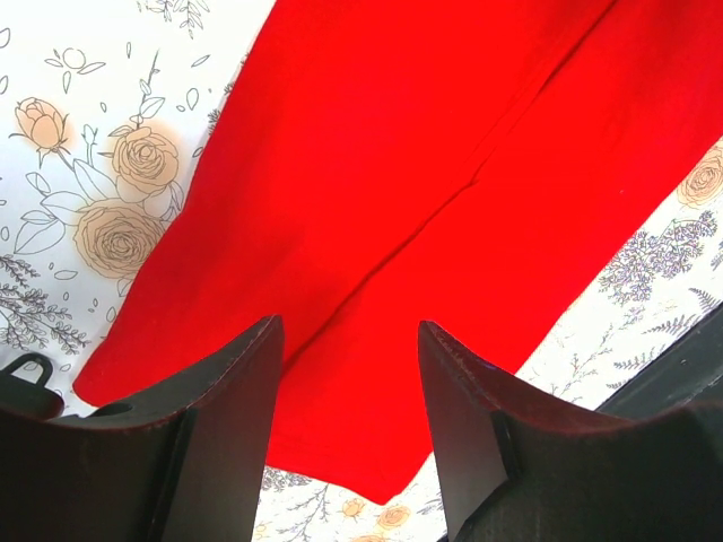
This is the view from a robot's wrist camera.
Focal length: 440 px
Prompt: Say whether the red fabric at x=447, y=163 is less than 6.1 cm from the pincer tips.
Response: No.

